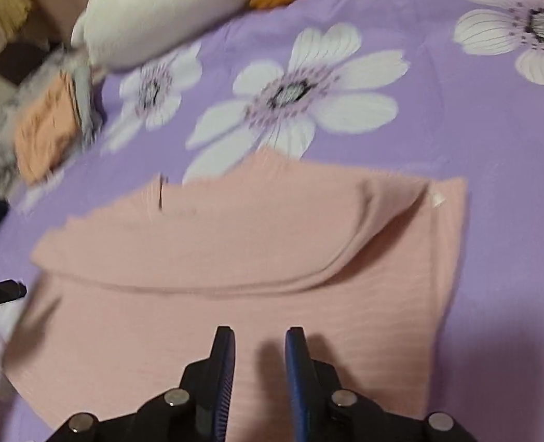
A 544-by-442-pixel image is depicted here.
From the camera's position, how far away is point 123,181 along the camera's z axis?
0.37 m

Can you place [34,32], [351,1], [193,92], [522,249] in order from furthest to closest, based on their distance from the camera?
1. [34,32]
2. [193,92]
3. [351,1]
4. [522,249]

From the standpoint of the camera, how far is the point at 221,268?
7.54 inches

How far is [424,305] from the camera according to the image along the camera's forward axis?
126 mm

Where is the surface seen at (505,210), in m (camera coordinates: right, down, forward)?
(0.136, -0.010, 0.149)

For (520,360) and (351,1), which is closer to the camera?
(520,360)

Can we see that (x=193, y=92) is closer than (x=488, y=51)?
No

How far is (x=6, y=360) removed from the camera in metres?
0.25

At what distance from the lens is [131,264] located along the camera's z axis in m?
0.23

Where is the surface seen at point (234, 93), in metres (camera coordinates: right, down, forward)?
(-0.046, -0.162, 0.379)

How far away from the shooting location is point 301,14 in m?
0.35

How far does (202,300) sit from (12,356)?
27.8 centimetres

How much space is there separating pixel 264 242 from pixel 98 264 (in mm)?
167

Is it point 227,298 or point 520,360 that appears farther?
point 227,298

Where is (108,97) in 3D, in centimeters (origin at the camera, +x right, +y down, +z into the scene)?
(-34.3, -27.3, 57.9)

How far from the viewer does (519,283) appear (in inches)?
4.80

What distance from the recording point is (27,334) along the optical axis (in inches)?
9.81

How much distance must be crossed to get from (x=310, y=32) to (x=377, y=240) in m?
0.32

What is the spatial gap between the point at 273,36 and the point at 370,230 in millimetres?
344

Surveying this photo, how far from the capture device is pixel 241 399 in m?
0.13

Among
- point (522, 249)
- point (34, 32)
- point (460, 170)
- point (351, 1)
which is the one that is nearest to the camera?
point (522, 249)

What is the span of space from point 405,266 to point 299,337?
0.227 ft
